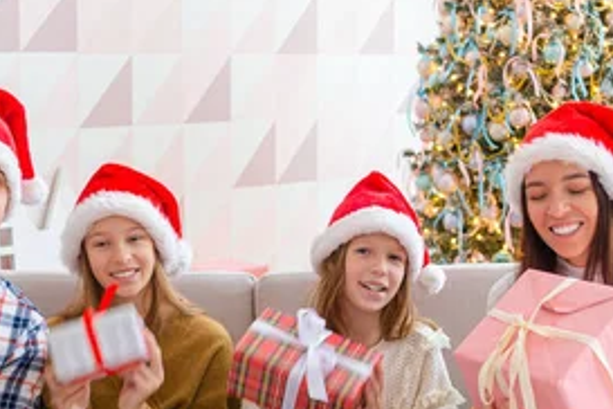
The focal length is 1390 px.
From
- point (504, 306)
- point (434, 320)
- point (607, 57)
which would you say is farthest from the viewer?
point (607, 57)

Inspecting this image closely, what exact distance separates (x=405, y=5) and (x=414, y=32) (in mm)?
114

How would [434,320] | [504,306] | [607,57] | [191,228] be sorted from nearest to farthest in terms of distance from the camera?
[504,306]
[434,320]
[607,57]
[191,228]

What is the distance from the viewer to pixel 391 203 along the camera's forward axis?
268 centimetres

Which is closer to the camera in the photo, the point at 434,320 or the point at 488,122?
the point at 434,320

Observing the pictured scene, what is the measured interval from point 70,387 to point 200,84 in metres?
2.29

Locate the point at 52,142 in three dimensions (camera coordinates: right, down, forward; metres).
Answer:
(-0.76, -0.19, 4.14)

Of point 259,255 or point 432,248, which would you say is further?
point 259,255

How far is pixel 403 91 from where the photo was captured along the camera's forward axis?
513 centimetres

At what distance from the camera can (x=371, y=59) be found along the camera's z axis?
197 inches

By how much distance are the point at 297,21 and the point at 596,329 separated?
266 cm

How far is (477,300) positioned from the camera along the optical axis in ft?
9.30

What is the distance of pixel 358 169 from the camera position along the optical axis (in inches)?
198

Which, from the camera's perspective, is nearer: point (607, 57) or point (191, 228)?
point (607, 57)

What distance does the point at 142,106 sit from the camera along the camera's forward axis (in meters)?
4.35

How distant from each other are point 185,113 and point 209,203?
1.04 feet

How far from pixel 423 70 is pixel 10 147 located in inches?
66.0

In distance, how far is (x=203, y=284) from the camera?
9.39ft

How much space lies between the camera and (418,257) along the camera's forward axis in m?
2.68

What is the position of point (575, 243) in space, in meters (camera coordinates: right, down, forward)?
(0.49, 0.07, 2.56)

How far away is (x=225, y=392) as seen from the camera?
104 inches

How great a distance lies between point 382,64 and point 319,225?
633 mm

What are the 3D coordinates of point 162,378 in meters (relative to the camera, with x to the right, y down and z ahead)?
(-0.25, 0.31, 2.44)
